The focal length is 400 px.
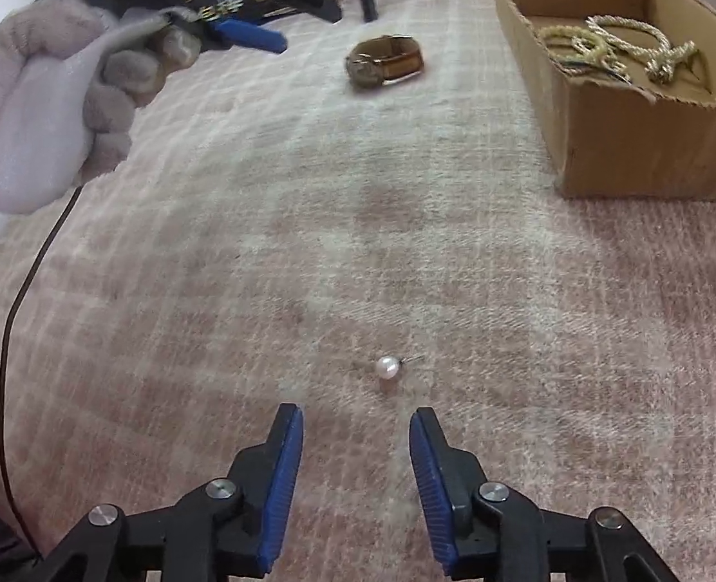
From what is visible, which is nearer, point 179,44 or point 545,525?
point 545,525

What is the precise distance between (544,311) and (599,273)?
0.105ft

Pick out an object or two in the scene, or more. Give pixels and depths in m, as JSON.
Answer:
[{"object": "pearl earring", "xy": [387, 368], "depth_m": 0.147}]

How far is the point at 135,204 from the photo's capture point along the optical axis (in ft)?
0.91

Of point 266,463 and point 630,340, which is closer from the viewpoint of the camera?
point 266,463

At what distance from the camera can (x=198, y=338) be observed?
18.6 cm

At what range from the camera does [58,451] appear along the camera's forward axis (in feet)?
0.58

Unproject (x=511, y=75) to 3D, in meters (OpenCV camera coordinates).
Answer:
(0.106, -0.150, 0.230)

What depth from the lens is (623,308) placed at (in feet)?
0.44

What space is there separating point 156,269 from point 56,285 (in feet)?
0.43

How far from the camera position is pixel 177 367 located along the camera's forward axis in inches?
7.11

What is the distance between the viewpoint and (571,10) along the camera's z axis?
0.26m

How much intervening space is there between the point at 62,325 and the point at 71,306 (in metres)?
0.02

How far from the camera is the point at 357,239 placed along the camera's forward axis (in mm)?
190

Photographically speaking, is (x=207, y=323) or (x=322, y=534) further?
(x=207, y=323)

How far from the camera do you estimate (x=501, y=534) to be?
6.0 cm

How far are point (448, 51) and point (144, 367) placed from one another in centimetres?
30.9

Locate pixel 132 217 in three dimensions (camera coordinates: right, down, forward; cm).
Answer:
(-17.3, -5.9, 26.7)
